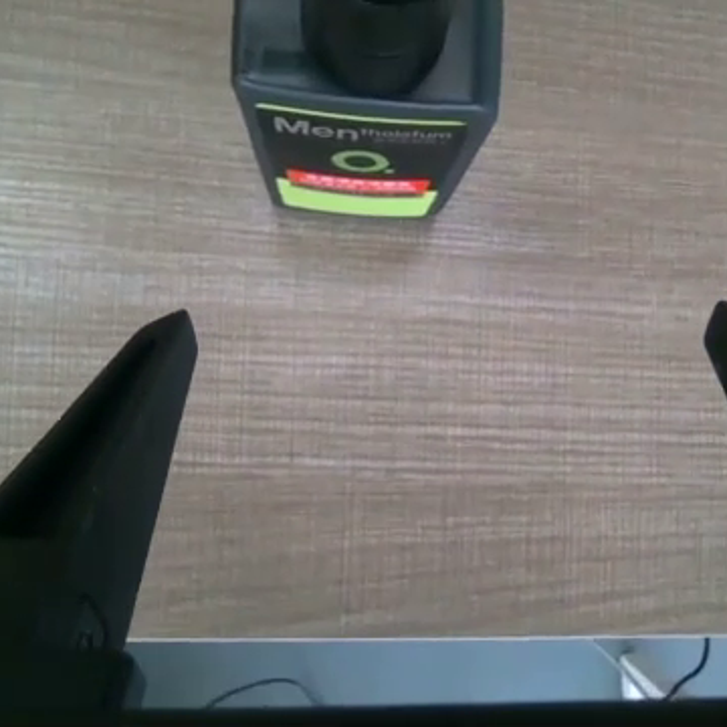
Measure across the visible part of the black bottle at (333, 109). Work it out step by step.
Actual size ≈ 6.0 cm
Endpoints: (241, 109), (497, 109)
Size in pixels = 497 - 241 = 256 px
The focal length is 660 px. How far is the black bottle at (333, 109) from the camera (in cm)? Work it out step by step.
Depth = focal length × actual size / size in pixels = 660 × 6.0 / 256 = 15.5 cm
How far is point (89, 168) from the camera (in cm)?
23.4
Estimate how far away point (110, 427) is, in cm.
8.7
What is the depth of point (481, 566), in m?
0.240
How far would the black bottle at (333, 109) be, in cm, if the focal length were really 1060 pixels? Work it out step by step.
Depth = focal length × actual size / size in pixels = 1060 × 6.0 / 256 = 24.8 cm
